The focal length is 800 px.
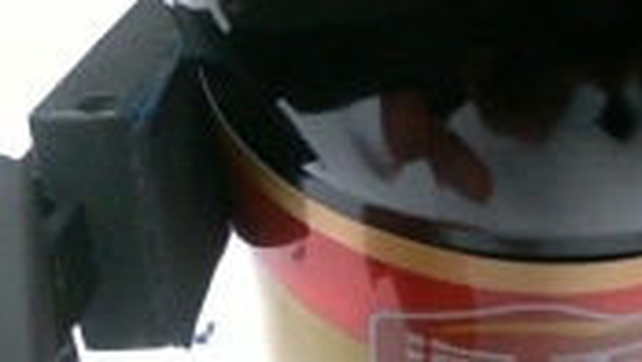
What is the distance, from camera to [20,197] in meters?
0.07

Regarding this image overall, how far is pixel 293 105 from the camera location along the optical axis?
2.54 inches

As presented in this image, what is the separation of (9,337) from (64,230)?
0.057ft

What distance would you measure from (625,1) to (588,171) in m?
0.01

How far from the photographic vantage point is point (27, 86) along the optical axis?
28.3cm

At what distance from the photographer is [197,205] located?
0.288 ft

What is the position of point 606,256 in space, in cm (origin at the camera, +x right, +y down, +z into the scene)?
(2.4, 0.6, 6.5)

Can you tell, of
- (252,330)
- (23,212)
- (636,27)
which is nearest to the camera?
(636,27)

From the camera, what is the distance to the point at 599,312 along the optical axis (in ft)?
0.23

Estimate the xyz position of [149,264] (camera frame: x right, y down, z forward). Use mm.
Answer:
(-16, 8, 81)

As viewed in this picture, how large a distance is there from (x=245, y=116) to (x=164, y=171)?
12 mm

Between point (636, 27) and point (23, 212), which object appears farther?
point (23, 212)

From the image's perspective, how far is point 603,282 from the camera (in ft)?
0.22

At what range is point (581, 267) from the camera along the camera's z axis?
6.5 centimetres

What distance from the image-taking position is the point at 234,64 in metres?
0.07

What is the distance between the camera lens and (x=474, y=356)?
7.6cm

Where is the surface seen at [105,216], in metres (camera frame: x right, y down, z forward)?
(-0.020, 0.003, 0.080)

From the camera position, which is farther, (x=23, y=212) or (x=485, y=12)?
(x=23, y=212)

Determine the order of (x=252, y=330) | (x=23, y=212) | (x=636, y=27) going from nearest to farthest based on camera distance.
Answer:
1. (x=636, y=27)
2. (x=23, y=212)
3. (x=252, y=330)

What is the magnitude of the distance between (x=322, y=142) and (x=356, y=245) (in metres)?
0.01

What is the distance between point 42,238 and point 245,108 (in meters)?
0.02

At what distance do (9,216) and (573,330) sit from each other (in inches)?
1.96
